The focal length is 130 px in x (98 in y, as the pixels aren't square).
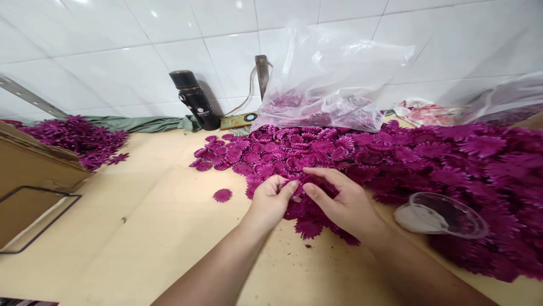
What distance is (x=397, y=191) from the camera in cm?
24.7

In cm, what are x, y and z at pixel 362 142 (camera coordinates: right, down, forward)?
(20.7, -3.1, 28.9)

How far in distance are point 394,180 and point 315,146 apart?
6.48 inches

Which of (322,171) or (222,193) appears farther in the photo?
(222,193)

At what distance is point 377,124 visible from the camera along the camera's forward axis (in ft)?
0.984

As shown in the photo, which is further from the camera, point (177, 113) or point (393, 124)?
point (177, 113)

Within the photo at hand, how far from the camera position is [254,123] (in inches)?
16.80

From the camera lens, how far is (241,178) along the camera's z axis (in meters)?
0.326

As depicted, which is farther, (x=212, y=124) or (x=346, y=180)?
(x=212, y=124)

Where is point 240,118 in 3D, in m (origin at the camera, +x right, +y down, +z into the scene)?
(-0.106, -0.184, 0.526)

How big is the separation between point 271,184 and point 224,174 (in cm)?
17.8

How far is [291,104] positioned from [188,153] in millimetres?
378

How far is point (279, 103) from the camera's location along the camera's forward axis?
37.1 cm

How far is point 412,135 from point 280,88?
0.322 m

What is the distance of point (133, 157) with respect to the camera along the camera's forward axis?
460 mm

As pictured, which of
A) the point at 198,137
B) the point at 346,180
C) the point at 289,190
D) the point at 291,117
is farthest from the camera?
the point at 198,137

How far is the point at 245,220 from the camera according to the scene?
175mm

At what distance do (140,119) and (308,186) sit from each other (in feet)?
2.483

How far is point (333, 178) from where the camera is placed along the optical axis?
0.180m

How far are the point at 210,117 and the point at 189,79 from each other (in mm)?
150

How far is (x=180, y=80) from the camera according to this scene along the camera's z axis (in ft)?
1.240

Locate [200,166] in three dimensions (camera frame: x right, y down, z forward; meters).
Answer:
(-0.182, 0.048, 0.364)

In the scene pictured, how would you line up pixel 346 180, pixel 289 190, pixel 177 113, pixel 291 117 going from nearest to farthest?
pixel 346 180 → pixel 289 190 → pixel 291 117 → pixel 177 113
